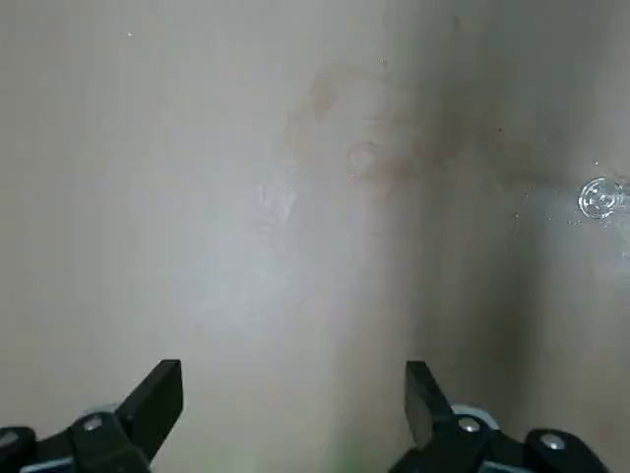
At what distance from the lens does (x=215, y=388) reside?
65.2cm

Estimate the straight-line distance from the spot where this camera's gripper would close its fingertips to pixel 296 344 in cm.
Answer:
48.5

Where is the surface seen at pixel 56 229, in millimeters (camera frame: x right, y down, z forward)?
(-416, -21, 605)

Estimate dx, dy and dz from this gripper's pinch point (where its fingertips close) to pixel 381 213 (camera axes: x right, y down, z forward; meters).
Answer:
(0.105, -0.094, 0.418)

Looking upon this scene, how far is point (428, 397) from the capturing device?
11.2 cm

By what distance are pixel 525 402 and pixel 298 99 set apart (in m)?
0.606

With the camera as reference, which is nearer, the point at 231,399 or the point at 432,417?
the point at 432,417

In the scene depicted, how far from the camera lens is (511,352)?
611mm

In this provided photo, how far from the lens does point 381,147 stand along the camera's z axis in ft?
1.818

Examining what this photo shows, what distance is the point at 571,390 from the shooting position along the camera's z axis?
0.620 metres

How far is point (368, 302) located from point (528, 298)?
24.8 cm

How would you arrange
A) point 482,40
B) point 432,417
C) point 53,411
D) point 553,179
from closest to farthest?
point 432,417 → point 482,40 → point 553,179 → point 53,411

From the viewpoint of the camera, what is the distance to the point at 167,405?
131 millimetres

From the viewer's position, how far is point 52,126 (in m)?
0.572

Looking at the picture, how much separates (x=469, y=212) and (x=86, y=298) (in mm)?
627

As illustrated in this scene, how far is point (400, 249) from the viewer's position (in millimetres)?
585

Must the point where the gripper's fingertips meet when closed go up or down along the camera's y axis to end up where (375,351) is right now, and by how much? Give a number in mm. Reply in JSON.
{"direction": "down", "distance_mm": 128}

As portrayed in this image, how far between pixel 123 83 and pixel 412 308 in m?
0.553

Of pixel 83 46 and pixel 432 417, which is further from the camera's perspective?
pixel 83 46

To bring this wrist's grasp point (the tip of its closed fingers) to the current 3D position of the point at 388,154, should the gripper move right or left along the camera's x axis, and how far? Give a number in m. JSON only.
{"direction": "right", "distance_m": 0.112}

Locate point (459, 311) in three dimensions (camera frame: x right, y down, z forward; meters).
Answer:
(0.225, 0.110, 0.601)

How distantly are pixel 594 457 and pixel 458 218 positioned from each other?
20.37 inches

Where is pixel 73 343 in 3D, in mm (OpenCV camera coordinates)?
(-416, 173, 647)

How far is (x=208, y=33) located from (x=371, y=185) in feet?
1.040

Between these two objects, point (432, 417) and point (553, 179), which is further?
point (553, 179)

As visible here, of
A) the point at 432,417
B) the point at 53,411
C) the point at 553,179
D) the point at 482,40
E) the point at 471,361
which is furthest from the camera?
the point at 53,411

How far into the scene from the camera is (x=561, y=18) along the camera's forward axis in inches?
19.98
